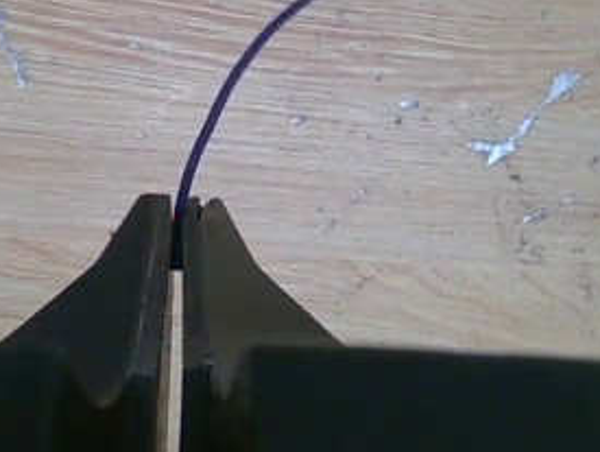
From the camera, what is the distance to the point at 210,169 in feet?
0.876

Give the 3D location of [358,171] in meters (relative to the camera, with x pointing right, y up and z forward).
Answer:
(0.018, 0.018, 0.284)

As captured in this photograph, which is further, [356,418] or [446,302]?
[446,302]

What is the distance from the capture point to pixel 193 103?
25.2cm

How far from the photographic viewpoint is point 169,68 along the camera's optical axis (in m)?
0.243

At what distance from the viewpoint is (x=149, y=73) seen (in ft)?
0.794

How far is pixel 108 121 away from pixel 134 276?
0.154 meters

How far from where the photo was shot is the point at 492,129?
288 millimetres

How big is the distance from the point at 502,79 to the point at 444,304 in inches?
3.59

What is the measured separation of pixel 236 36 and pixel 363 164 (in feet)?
0.212

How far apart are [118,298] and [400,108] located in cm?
19.1

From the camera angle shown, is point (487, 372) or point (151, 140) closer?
point (487, 372)

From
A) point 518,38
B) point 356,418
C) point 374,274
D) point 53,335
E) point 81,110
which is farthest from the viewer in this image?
point 374,274

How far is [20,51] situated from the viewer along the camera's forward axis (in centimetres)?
22.7

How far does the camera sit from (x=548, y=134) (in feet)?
0.971

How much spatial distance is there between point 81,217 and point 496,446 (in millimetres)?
242

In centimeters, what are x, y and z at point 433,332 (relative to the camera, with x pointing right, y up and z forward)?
(4.8, -3.9, 33.7)

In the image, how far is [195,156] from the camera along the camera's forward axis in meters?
0.263

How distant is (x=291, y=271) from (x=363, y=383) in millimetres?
265

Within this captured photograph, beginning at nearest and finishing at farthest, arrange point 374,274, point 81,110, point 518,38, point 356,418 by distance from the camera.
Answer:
point 356,418 < point 81,110 < point 518,38 < point 374,274

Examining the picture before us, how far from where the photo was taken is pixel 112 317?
0.089 metres

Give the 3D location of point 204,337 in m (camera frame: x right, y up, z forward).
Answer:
(-0.010, -0.011, 0.085)

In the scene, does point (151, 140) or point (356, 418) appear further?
point (151, 140)
